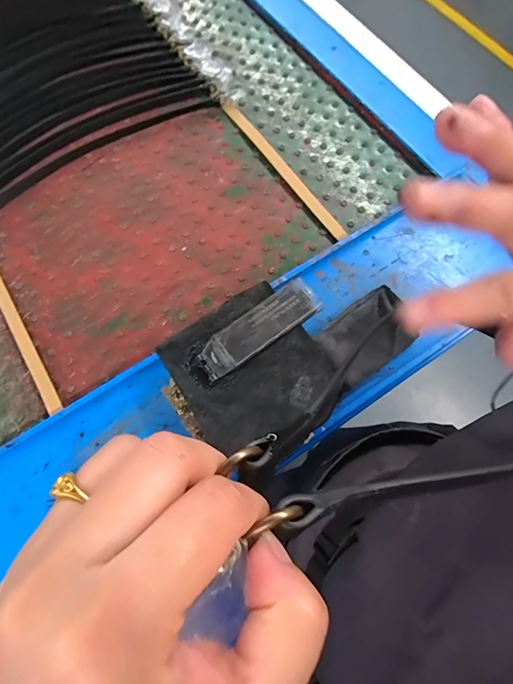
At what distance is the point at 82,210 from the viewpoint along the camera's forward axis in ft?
1.964

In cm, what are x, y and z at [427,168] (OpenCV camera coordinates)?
(28.0, -28.3, 60.9)

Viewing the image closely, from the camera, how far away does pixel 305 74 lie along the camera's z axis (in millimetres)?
678

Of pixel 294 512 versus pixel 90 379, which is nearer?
pixel 294 512

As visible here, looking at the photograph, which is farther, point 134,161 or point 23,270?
point 134,161

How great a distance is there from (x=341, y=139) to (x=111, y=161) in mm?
393

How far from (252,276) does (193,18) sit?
0.596 m

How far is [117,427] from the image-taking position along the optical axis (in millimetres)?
466

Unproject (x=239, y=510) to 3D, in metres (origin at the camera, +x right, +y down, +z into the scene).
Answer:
(-0.005, 0.046, 0.101)

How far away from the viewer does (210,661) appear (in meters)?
0.090

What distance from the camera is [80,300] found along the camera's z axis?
546 mm

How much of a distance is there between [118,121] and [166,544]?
2.458 feet

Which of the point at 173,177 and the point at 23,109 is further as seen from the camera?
the point at 23,109

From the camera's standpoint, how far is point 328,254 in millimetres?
531

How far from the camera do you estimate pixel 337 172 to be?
619 mm

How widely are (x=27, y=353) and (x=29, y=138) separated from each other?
0.405 meters

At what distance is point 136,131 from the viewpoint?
64.6 cm

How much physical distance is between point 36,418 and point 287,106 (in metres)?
0.649

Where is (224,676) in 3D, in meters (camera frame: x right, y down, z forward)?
(-0.008, 0.079, 0.088)

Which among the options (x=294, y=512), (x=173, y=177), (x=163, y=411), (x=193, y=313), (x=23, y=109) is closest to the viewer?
(x=294, y=512)

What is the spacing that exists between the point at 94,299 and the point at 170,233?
15.2cm

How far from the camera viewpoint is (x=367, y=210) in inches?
22.95

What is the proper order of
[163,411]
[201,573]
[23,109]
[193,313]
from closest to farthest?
[201,573], [163,411], [193,313], [23,109]
